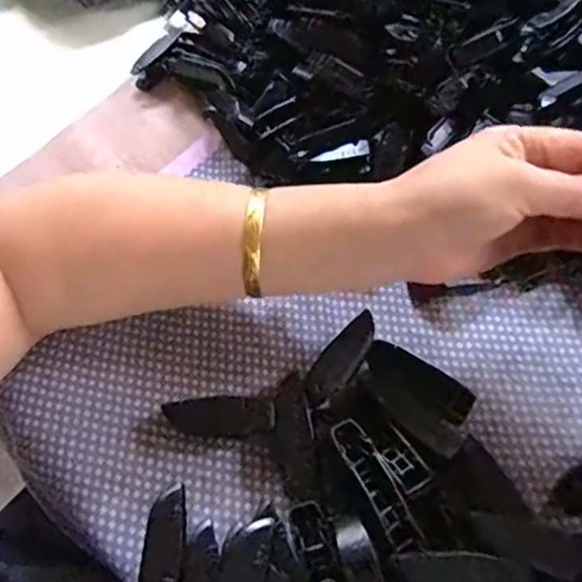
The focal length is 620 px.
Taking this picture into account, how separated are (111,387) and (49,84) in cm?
23.7

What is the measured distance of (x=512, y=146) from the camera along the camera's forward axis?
29.2 cm

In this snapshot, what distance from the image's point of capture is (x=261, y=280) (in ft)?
1.012

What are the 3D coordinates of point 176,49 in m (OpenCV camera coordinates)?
(-0.076, -0.161, 0.396)

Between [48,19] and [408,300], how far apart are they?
0.322 metres

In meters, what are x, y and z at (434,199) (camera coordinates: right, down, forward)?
(0.062, -0.041, 0.280)

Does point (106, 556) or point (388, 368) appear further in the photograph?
point (388, 368)

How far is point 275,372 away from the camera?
0.341 meters

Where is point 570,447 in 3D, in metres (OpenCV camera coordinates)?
(0.136, 0.076, 0.338)

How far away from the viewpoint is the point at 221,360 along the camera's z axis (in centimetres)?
34.2

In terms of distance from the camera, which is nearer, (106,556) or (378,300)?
(106,556)

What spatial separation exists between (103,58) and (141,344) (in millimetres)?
225

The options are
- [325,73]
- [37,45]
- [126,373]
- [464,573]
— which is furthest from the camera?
[37,45]

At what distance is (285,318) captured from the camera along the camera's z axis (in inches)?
13.90

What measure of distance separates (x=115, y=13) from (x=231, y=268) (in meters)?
0.249

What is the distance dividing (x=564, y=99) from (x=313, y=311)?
18.1 cm

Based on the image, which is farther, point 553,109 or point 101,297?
point 553,109

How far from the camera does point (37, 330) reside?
304mm

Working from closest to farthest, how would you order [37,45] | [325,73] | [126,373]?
1. [126,373]
2. [325,73]
3. [37,45]

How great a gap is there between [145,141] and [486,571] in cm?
29.4

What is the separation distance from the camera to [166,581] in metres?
0.286

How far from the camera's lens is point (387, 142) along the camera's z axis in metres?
0.366

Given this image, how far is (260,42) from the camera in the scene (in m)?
0.385
